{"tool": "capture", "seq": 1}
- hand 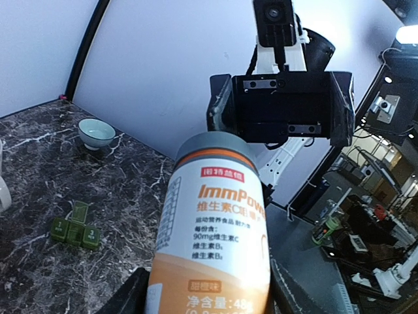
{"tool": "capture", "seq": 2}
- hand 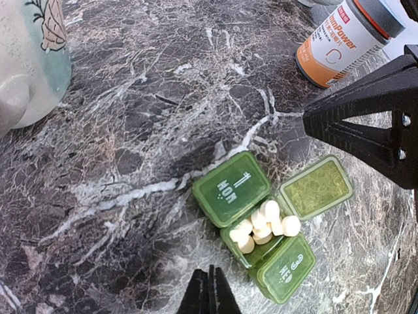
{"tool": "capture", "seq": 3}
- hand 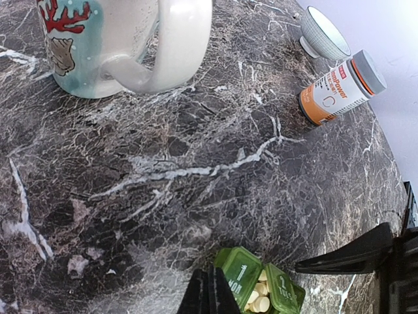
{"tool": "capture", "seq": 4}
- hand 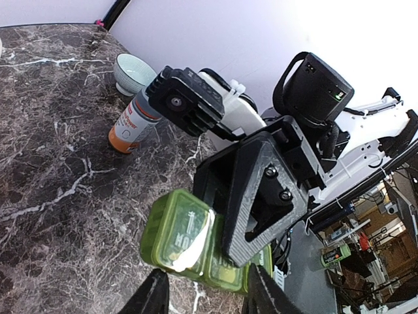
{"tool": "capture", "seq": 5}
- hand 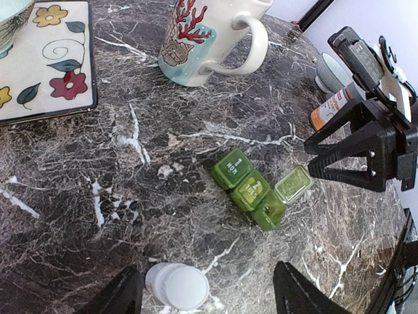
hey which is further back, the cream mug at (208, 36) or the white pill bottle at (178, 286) the cream mug
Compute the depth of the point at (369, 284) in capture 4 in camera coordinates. about 252.5 centimetres
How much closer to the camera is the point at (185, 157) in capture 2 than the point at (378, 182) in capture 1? 360.6 centimetres
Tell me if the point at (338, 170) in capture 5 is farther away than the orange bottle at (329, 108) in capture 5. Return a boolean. false
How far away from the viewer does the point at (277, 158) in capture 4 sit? about 14.7 centimetres
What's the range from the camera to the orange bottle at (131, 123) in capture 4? about 31.4 centimetres
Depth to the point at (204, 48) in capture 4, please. about 61.1 centimetres
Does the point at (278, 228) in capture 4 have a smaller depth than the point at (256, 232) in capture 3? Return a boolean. true
